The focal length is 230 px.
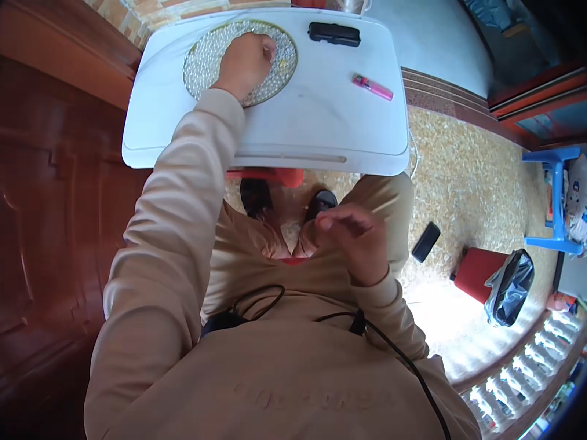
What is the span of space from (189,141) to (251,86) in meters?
0.118

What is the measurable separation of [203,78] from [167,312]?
0.401 m

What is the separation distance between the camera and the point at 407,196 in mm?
436

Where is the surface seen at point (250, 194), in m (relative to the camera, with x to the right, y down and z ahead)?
(-0.156, -0.091, 0.803)

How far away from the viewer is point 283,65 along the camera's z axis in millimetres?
356

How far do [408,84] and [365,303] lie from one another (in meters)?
1.035

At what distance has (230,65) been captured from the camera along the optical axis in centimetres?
25.4

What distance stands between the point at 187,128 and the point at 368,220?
0.841 feet

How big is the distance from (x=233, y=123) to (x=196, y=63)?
0.230 m

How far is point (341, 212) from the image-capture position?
280mm

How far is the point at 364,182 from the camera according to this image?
50.2 centimetres

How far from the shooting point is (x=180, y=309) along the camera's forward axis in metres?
0.187

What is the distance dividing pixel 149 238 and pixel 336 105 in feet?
1.196

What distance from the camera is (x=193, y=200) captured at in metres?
0.229

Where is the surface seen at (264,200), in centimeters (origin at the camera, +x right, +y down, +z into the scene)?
(-10.8, -7.3, 83.0)

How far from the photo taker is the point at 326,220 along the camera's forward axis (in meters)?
0.280

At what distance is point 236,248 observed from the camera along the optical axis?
481mm

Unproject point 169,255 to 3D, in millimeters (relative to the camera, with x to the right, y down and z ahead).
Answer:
(-126, 38, 203)
